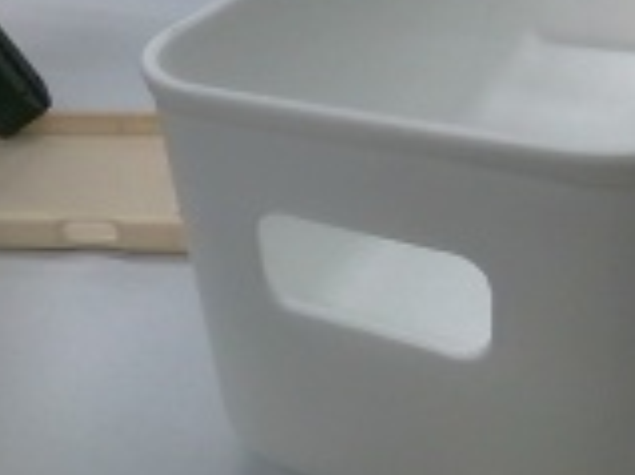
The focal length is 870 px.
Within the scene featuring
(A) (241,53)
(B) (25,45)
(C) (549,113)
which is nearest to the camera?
(A) (241,53)

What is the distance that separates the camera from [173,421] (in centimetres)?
21.0

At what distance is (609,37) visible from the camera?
36.8 cm

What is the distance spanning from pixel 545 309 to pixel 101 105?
273mm

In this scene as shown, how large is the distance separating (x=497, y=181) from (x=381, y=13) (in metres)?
0.13

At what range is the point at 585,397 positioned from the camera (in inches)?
5.49

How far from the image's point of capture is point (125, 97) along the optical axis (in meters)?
0.37

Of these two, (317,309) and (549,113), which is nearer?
(317,309)

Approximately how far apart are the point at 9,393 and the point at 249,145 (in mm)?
118

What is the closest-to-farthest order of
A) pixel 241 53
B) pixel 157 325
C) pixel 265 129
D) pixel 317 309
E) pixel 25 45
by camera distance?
pixel 265 129
pixel 317 309
pixel 241 53
pixel 157 325
pixel 25 45

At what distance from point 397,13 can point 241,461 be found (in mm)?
131

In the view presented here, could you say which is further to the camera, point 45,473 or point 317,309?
point 45,473

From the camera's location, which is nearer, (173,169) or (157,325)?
(173,169)

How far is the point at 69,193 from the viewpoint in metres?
0.30

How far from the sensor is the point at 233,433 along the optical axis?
0.21m

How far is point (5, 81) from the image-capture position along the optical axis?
31.8 cm

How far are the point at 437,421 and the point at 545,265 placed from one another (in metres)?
0.04

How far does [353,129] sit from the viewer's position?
0.13 meters

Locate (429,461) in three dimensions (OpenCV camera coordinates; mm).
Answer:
(20, 41, 166)

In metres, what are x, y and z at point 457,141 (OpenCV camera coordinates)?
(0.019, -0.013, 0.119)

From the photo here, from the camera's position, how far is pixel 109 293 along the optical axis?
252 mm

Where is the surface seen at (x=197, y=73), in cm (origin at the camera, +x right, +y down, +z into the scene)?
(-2.4, -3.2, 16.7)
